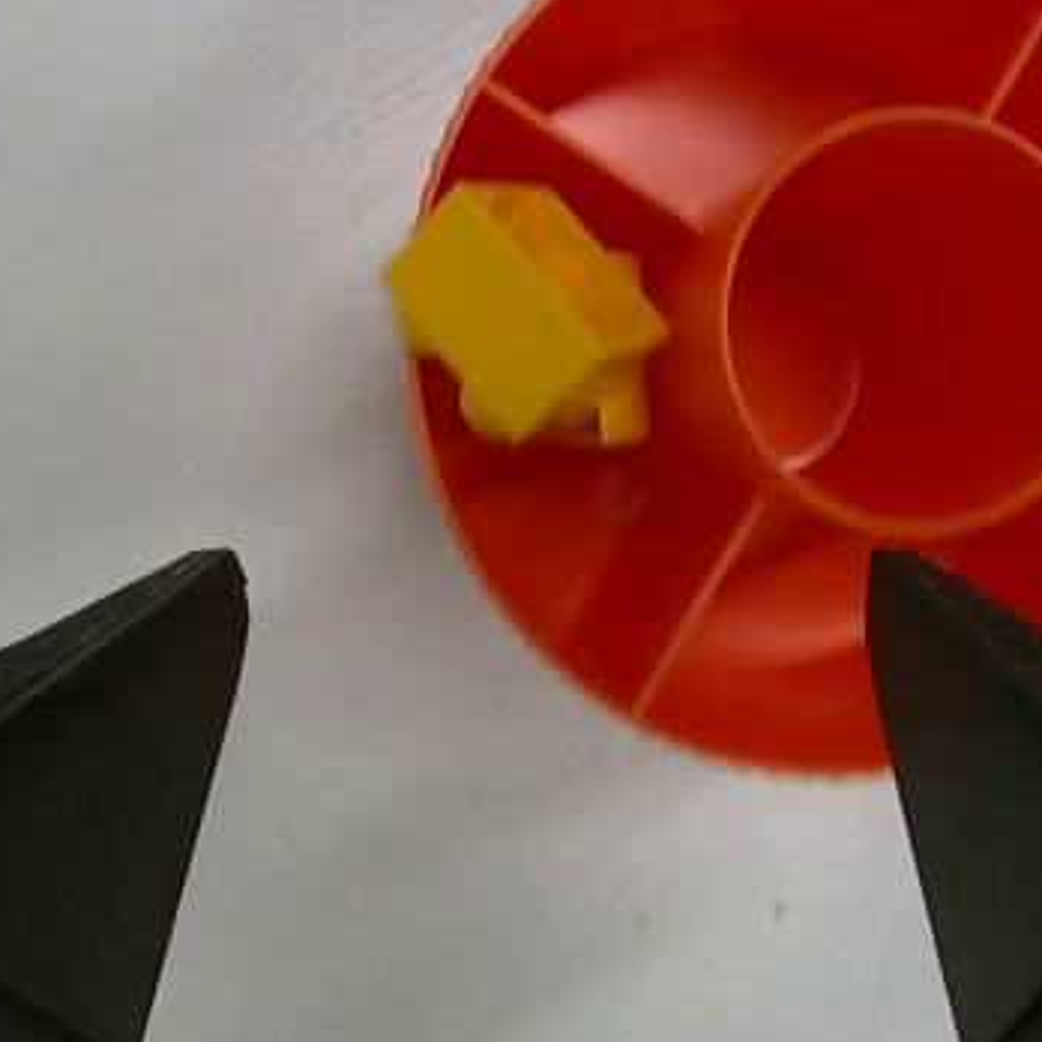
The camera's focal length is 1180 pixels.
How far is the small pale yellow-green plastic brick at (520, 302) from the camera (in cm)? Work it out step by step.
True span ~ 3.2 cm
Opposite edges: (441, 201), (583, 383)
Span in the image = sqrt((583 - 441)**2 + (383 - 201)**2) = 231 px
Distance from the camera = focal length * true span / span in the image = 1180 * 3.2 / 231 = 16.3 cm
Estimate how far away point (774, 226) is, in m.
0.245
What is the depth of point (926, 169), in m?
0.186
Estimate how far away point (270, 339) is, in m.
0.268
